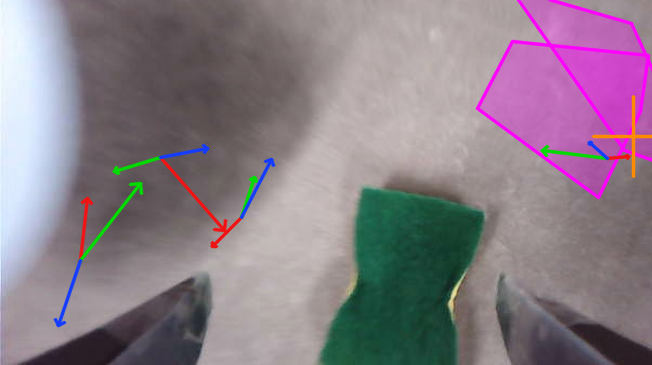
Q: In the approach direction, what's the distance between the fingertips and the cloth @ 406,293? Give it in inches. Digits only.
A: 3.9
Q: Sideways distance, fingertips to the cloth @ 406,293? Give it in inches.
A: right: 1.0
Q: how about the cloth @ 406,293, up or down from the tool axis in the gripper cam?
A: down
